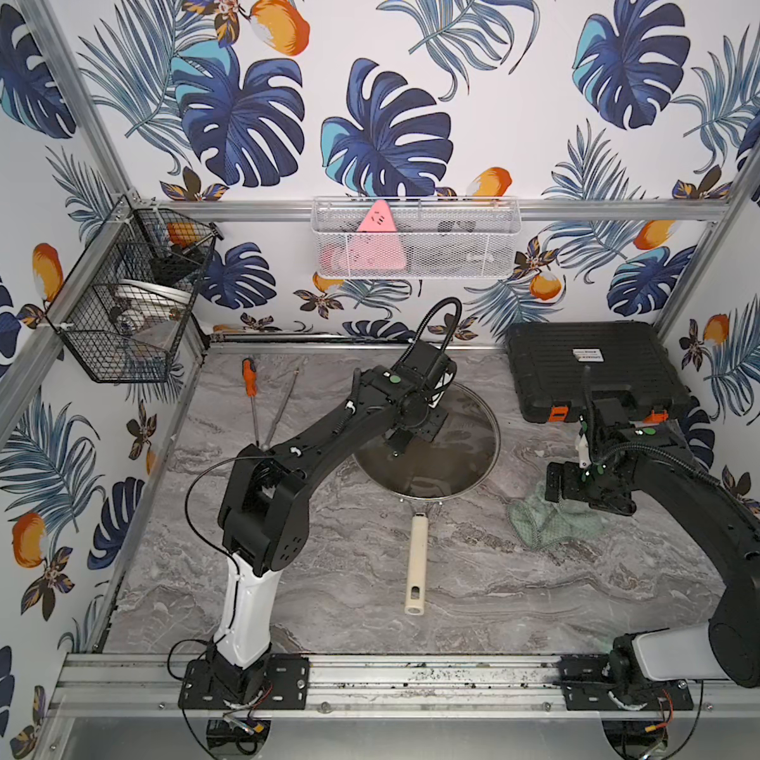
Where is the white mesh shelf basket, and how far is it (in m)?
(456, 234), 1.038 m
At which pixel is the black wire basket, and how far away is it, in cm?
(135, 284), 80.1 cm
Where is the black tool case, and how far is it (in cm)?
(603, 370), 111.4 cm
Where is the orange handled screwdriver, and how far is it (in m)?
(249, 372), 1.160 m
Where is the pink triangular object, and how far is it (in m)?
(377, 245), 0.881 m
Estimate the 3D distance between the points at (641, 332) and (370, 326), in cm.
69.0
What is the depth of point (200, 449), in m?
1.046
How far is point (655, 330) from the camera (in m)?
1.188
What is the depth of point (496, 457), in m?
0.930
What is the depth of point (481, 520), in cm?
94.1
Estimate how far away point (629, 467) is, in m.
0.610
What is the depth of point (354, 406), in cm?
61.5
